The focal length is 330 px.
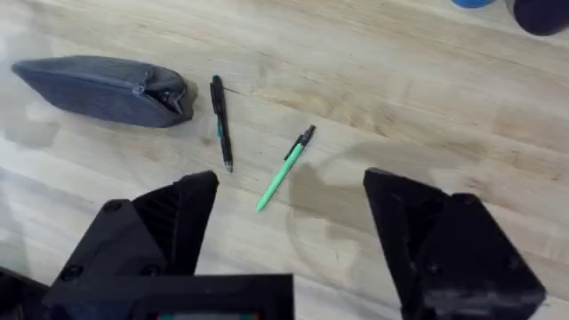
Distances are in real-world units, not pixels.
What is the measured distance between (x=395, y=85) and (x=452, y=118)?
88 mm

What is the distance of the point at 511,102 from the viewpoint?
0.433 metres

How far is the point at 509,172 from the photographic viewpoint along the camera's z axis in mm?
431

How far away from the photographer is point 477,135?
0.437 metres

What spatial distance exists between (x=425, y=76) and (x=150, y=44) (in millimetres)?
408

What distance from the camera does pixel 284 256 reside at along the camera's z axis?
46.5cm

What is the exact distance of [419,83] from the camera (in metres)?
0.448

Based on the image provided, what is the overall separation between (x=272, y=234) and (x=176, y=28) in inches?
13.47

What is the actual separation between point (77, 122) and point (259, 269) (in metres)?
0.364

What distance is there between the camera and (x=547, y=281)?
422 millimetres

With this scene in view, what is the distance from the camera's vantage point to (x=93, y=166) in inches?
19.92

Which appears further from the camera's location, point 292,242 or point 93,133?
point 93,133

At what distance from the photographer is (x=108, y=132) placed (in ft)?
1.655

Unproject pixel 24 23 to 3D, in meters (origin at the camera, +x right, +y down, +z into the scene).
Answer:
(-0.428, -0.214, 0.528)

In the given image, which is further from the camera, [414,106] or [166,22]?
[166,22]

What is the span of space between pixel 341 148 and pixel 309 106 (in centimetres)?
7.5

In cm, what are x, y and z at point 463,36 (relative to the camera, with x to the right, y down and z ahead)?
(23.9, -16.1, 44.3)

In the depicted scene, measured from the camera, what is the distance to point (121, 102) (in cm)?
43.6

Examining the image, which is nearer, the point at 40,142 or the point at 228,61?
the point at 228,61

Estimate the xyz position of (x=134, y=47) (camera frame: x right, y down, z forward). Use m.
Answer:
(-0.237, -0.167, 0.502)

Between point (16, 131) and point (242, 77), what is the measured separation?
0.381 meters
